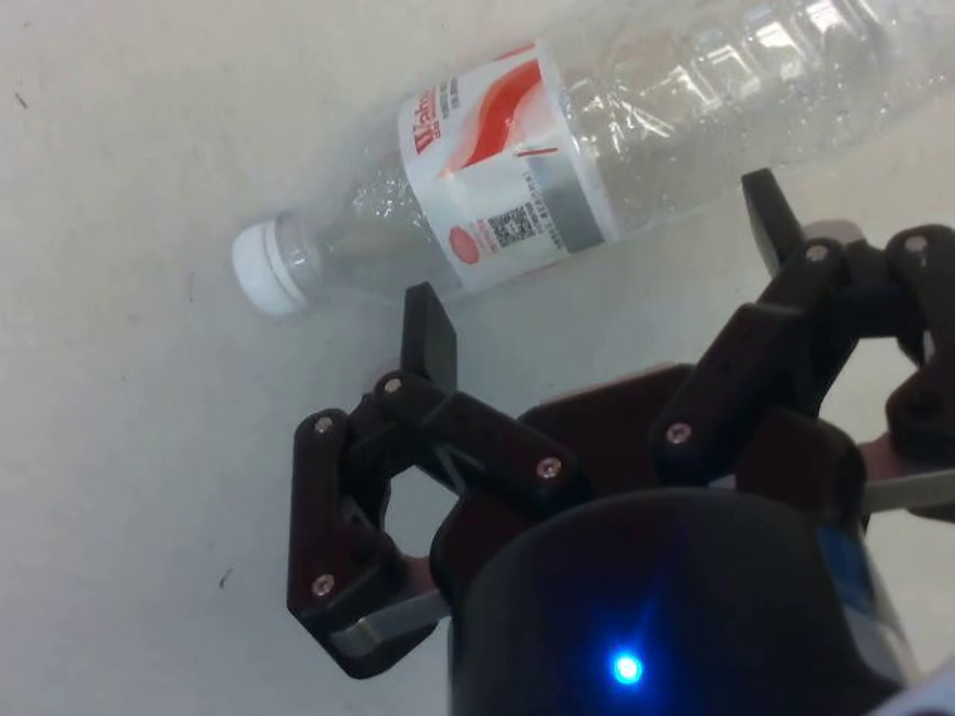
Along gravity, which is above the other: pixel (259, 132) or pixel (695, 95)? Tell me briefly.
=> The one that's higher is pixel (695, 95).
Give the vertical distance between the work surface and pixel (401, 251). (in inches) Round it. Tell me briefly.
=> Relative to the work surface, the height of pixel (401, 251) is 2 inches.
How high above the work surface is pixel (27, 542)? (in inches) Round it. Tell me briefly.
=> Measured up from the work surface, pixel (27, 542) is at 0 inches.
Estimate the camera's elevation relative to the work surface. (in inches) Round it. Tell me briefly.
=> The lens's height over the work surface is 12 inches.
